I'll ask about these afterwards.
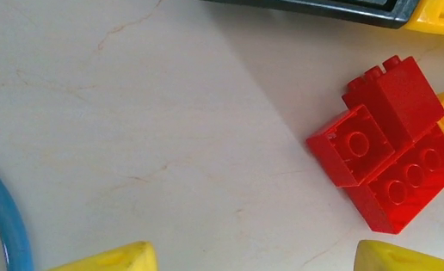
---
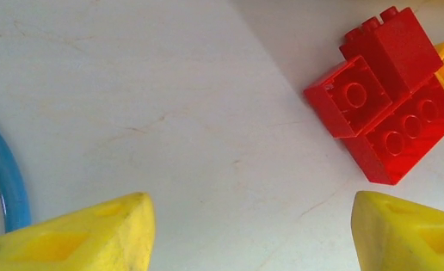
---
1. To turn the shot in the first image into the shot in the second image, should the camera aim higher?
No.
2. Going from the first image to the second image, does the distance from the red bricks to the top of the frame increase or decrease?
Decrease.
